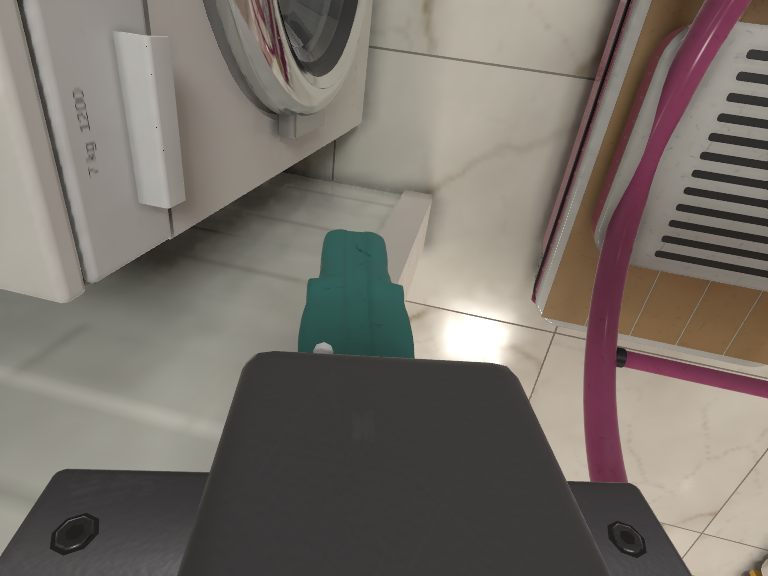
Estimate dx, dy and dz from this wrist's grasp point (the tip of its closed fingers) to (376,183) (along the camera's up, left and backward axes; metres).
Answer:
(0.242, 0.007, -0.939)

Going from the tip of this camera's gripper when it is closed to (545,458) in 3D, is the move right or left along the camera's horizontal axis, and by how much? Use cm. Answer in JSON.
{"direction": "right", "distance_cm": 2.6}

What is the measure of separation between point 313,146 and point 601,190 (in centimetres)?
51.4

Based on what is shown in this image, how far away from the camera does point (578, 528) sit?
0.04m

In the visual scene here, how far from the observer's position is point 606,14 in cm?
85.9

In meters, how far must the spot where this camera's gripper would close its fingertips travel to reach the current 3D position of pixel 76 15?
0.25

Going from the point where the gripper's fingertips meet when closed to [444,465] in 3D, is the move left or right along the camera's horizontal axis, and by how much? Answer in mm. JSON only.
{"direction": "right", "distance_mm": 17}

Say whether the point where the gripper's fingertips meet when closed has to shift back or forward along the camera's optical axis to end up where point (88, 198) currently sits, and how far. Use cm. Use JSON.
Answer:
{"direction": "forward", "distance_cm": 14.3}

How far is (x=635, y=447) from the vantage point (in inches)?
51.72

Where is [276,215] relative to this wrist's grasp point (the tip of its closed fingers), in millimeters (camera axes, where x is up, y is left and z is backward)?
(129, 200, -724)

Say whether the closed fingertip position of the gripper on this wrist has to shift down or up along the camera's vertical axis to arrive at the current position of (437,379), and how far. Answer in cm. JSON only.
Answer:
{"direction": "down", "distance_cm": 2.3}

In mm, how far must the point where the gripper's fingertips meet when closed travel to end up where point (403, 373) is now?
122

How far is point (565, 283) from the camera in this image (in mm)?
924

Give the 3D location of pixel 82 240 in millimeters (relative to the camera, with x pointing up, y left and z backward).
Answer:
(33, 210, -316)

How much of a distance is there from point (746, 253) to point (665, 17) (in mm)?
398

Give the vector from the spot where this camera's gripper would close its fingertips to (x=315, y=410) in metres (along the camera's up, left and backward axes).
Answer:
(-0.025, -0.005, 0.125)

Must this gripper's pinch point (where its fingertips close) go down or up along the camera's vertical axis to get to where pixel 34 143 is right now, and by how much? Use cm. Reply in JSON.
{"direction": "up", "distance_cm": 7.1}

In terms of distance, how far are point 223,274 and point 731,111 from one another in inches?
30.88

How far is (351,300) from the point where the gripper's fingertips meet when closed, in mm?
49

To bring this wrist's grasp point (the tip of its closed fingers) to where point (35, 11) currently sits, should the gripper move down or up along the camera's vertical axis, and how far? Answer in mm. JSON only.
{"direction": "up", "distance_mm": 139}
